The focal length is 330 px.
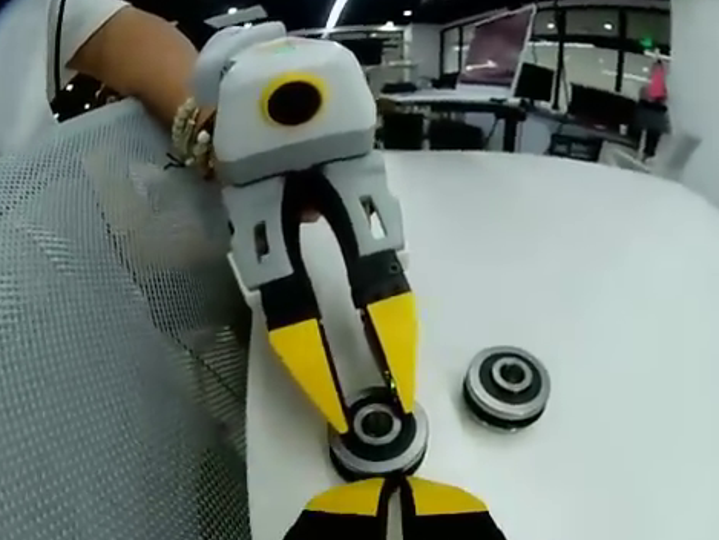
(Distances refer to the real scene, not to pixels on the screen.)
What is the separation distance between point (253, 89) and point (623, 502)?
0.242m

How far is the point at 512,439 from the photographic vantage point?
12.3 cm

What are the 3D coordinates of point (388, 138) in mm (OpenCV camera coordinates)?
(251, -1277, 2962)

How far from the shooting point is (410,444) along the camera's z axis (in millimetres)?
113

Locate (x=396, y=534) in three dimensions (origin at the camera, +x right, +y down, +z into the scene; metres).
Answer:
(0.011, 0.100, 0.094)

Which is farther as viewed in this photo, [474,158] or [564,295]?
[474,158]

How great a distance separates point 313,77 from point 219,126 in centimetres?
4.4

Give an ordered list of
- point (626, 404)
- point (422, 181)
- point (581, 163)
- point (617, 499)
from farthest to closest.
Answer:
point (581, 163) > point (422, 181) > point (626, 404) > point (617, 499)

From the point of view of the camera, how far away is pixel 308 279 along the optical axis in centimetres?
14.5

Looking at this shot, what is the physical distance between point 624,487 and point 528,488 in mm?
54

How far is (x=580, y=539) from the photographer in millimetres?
75

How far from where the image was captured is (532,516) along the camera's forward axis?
0.090 metres

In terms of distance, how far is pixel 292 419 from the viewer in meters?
0.145

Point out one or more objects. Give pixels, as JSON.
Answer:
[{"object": "rubber ring", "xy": [348, 454]}]

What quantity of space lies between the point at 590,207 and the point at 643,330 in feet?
0.843

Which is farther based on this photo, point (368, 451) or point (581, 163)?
point (581, 163)

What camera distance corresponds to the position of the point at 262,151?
0.136 m

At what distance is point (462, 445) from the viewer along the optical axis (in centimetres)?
12.5
